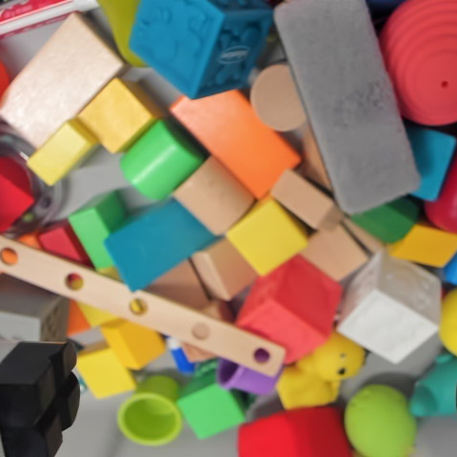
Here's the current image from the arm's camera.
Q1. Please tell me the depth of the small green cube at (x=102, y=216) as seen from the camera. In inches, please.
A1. 13.7 inches, roughly.

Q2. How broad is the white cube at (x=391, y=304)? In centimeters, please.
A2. About 7.6 centimeters, judging by the image.

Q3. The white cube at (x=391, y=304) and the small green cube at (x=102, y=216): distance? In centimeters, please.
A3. Roughly 21.6 centimeters in a straight line.

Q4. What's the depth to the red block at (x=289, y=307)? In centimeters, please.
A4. It's roughly 34.4 centimeters from the lens.

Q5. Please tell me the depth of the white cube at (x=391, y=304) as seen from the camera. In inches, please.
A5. About 13.5 inches from the camera.

